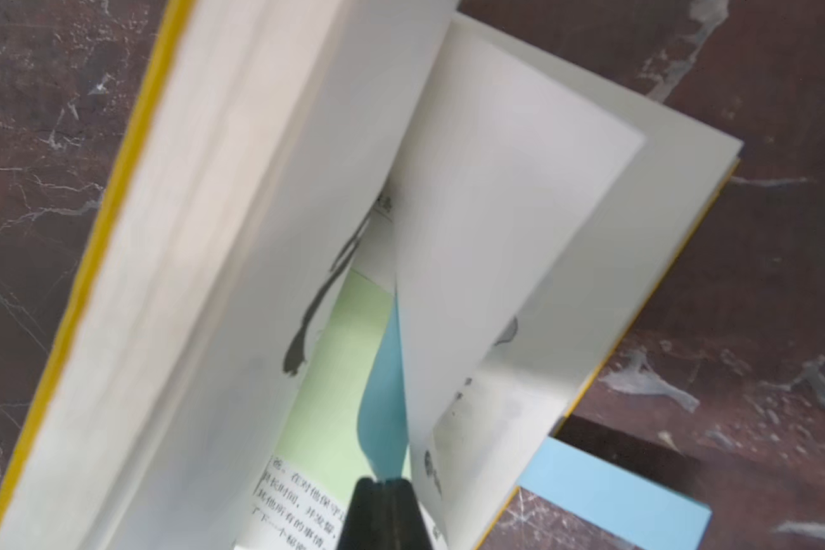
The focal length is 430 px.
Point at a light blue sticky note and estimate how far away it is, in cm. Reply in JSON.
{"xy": [629, 506], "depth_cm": 12.8}
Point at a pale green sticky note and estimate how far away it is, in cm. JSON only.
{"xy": [317, 445], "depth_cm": 16.4}
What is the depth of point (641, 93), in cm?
12.7
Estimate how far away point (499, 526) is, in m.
0.15
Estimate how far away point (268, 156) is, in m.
0.05
